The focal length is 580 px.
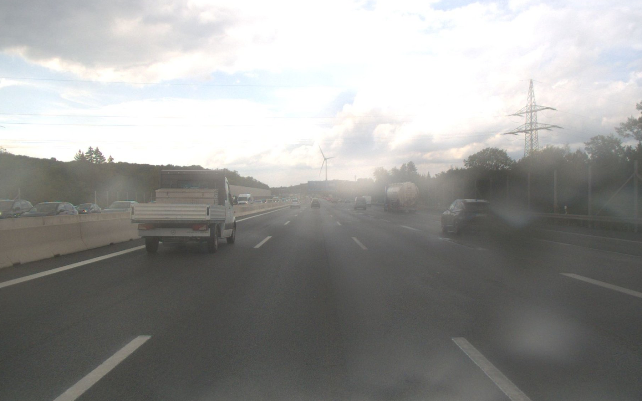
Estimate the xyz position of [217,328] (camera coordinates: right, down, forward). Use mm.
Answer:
(-1222, 1444, 6855)

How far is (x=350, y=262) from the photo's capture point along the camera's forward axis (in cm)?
1462

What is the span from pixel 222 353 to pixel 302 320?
5.48 feet

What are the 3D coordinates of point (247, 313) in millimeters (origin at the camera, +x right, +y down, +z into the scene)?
(-1008, 1472, 7894)

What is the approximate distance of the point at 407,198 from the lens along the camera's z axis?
7168cm

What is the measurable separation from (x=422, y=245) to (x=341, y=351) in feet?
48.9

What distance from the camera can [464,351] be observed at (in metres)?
6.01

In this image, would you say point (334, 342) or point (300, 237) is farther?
point (300, 237)

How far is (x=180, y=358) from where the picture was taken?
5.63m

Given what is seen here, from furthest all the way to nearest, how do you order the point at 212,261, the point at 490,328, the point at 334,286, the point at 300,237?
the point at 300,237
the point at 212,261
the point at 334,286
the point at 490,328

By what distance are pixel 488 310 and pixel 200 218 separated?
7.65m

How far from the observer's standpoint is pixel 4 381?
195 inches

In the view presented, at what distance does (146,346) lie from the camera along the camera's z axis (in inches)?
239

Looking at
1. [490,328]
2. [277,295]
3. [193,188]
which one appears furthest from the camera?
[193,188]

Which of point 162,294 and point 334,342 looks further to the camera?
point 162,294

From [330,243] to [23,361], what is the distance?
16.2 metres

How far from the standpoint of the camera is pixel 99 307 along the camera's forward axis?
827 cm

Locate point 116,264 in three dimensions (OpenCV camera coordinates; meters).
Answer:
(-4.81, 1.43, 13.59)

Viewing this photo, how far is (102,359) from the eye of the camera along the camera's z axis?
5.56 meters

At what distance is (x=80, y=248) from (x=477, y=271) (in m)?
10.9

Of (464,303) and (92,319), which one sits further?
(464,303)

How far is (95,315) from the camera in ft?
25.2

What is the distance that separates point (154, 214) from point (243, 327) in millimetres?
7212
